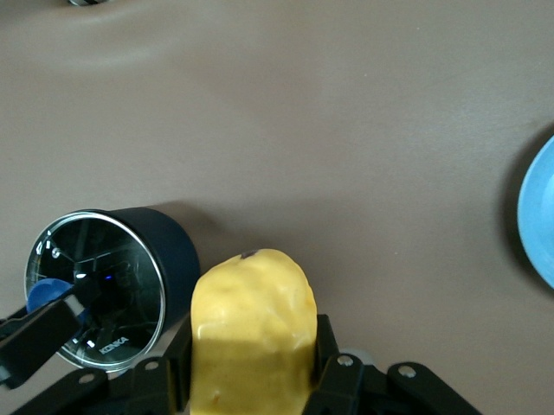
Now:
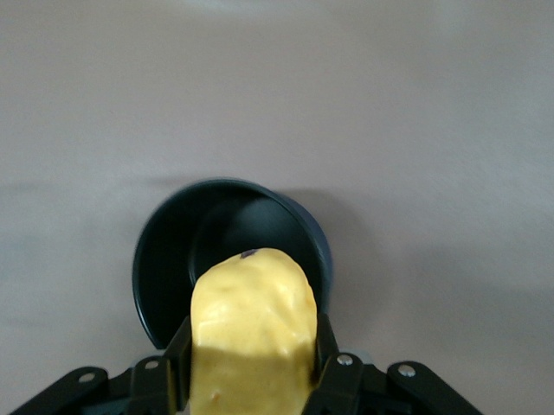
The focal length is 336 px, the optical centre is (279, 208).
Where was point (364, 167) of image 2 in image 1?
[204, 176]
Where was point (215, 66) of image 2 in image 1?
[80, 108]
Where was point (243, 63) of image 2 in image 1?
[101, 103]
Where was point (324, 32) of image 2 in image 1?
[156, 70]
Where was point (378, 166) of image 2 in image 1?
[214, 174]
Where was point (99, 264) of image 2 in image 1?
[24, 284]
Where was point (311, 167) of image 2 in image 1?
[166, 181]
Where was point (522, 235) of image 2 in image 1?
[321, 212]
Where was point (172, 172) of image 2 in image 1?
[65, 200]
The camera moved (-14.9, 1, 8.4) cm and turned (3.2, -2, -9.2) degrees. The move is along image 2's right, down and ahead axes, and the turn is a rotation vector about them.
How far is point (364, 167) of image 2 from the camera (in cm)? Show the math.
Same point in image 1: (204, 176)
Lens distortion: small
Corrected for the turn = (204, 176) rotated by (-3.2, 2, 9.2) degrees = (221, 184)
Shift in x = 221 − 364 = -143 px
Pixels from centre = 221 − 279 = -58 px
Depth = (focal length × move right − pixels from centre × move ahead) / shift = (336 × (-14.9) − (-58) × 8.4) / (-143) = (-5006.4 − (-487.2)) / (-143) = -4519.2 / (-143) = 31.6 cm
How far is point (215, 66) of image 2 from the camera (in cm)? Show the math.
Same point in image 1: (80, 108)
Lens distortion: small
Corrected for the turn = (80, 108) rotated by (-3.2, 2, 9.2) degrees = (115, 101)
Shift in x = 115 − 215 = -100 px
Pixels from centre = 115 − 279 = -164 px
Depth = (focal length × move right − pixels from centre × move ahead) / shift = (336 × (-14.9) − (-164) × 8.4) / (-100) = (-5006.4 − (-1377.6)) / (-100) = -3628.8 / (-100) = 36.3 cm
